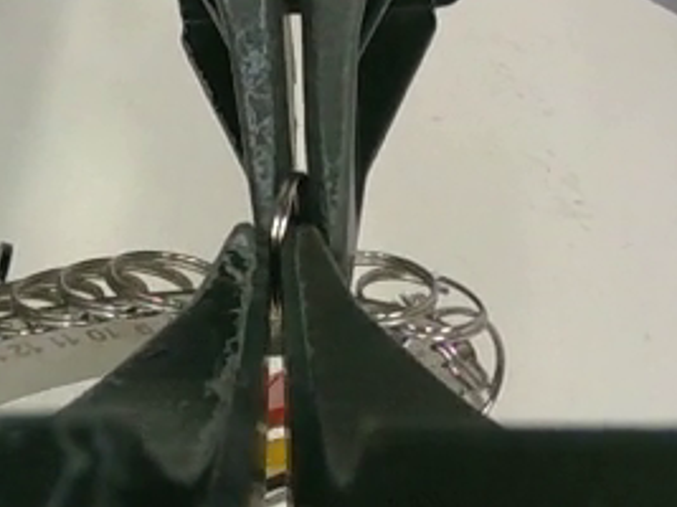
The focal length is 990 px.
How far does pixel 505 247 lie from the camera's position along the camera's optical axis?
2.071ft

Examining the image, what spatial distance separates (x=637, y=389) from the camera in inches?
25.48

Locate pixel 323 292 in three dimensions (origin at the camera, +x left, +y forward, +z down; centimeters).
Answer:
(0.2, 11.5, 0.4)

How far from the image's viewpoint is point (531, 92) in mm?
716

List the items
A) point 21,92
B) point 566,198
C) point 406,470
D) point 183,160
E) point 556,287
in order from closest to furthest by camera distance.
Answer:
point 406,470 < point 21,92 < point 183,160 < point 556,287 < point 566,198

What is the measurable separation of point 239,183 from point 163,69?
0.075 metres

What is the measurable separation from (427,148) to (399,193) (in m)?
0.049

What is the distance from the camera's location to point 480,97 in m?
0.679

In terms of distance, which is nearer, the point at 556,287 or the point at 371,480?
the point at 371,480

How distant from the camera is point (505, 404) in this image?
57.6 cm

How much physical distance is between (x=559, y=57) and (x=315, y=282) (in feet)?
2.235

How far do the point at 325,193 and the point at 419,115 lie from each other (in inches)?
19.39

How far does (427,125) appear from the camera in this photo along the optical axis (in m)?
0.635

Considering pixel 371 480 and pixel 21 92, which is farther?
pixel 21 92

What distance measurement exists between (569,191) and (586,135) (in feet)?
0.211

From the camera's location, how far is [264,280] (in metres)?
0.121

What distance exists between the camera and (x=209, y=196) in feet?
1.683

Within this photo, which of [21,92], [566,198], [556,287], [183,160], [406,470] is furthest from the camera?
[566,198]

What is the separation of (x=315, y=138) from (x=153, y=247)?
0.341 metres

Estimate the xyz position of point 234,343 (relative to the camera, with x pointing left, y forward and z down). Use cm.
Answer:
(1.0, 9.8, 0.9)

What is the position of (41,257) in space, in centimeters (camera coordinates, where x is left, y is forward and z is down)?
(13.5, 44.6, 0.2)

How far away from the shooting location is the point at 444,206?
0.614 metres

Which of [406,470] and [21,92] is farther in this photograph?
[21,92]
